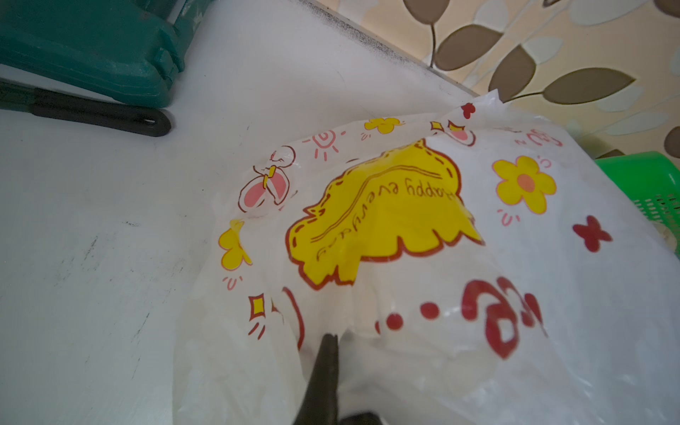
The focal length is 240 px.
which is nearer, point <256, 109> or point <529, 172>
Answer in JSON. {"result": "point <529, 172>"}
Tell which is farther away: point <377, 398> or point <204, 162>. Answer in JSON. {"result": "point <204, 162>"}
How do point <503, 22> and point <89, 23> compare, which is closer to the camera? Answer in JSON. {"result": "point <89, 23>"}
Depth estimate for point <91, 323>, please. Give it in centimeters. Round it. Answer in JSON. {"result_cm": 20}
